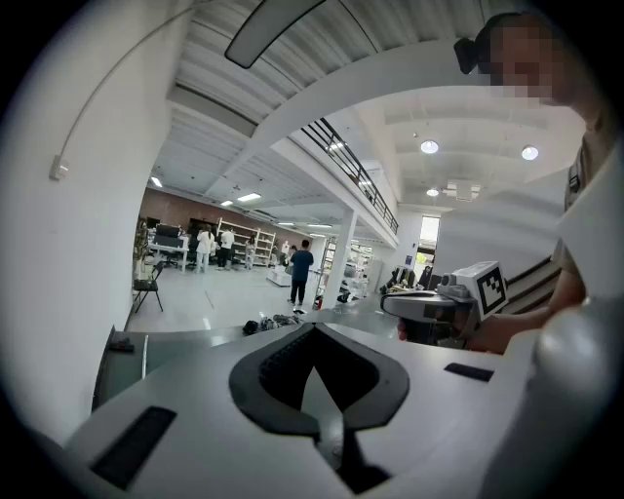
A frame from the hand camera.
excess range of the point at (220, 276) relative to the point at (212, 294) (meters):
1.45
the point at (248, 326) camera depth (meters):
1.76
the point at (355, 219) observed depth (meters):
3.34
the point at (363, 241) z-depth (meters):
7.36
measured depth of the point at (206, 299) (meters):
2.68
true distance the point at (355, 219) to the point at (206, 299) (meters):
3.79
